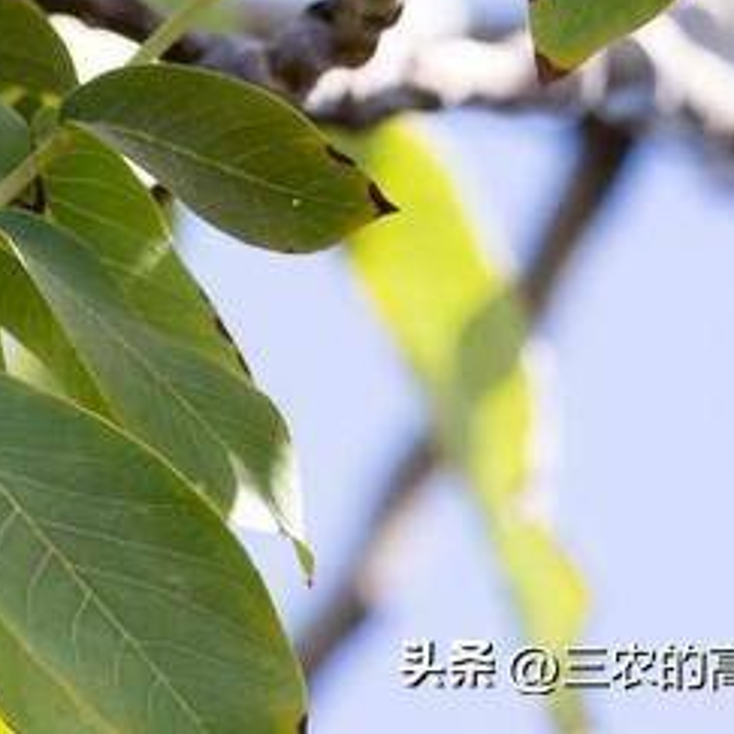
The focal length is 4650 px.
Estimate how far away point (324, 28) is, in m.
0.793
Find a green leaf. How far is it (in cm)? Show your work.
Position in the image: (469, 367)
Opposite edges: (385, 125), (566, 644)
Span in pixels = sqrt((566 - 385)^2 + (644 - 125)^2) = 550 px
True span ≈ 11.0 cm
Depth = focal length * true span / span in pixels = 4650 * 11.0 / 550 = 93.0 cm
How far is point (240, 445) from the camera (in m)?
0.665
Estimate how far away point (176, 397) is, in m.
0.666
